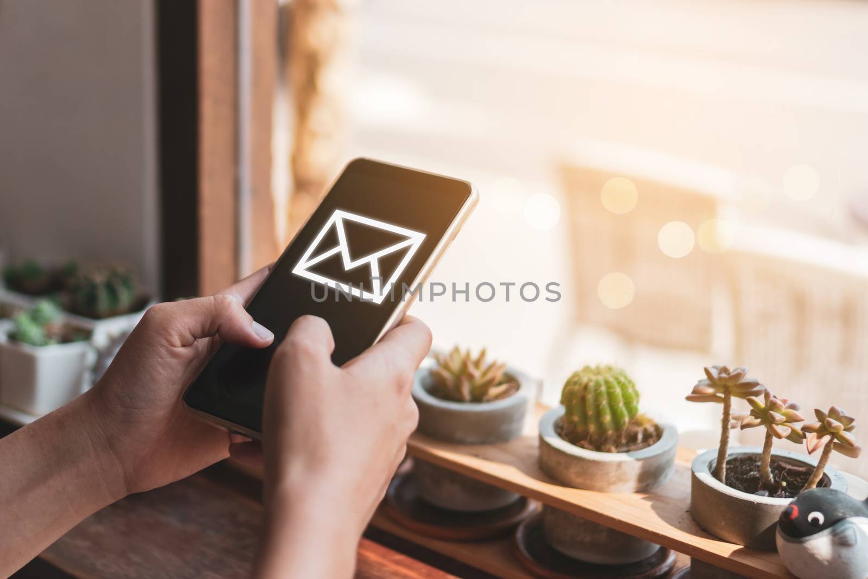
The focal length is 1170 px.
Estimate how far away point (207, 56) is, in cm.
83.0
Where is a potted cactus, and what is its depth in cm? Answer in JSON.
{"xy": [601, 459], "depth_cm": 65.3}
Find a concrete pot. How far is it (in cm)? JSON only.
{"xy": [742, 505], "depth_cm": 60.4}
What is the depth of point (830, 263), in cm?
72.7
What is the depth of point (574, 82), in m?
0.850
